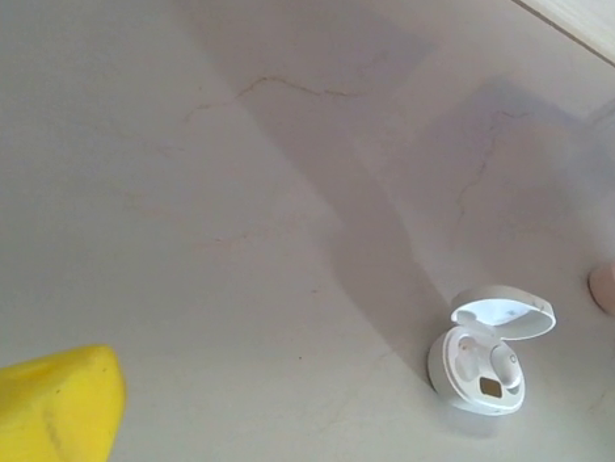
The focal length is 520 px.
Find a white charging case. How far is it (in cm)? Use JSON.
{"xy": [476, 374], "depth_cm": 25.6}
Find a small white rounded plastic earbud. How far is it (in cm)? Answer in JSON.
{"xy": [505, 361], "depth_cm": 27.1}
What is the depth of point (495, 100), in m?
0.48
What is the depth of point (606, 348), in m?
0.38
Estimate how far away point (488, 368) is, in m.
0.26
